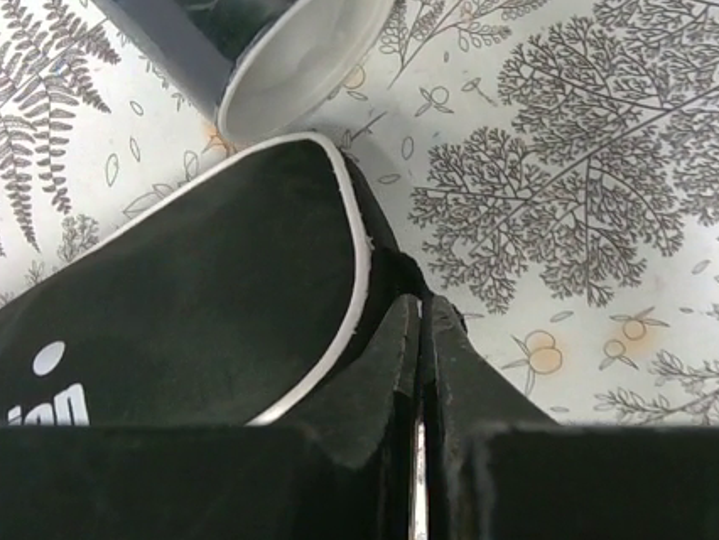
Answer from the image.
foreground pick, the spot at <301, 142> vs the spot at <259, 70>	the spot at <259, 70>
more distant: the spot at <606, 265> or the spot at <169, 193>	the spot at <169, 193>
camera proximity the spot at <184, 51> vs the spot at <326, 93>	the spot at <184, 51>
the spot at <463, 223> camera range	215mm
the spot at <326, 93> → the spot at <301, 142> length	24mm
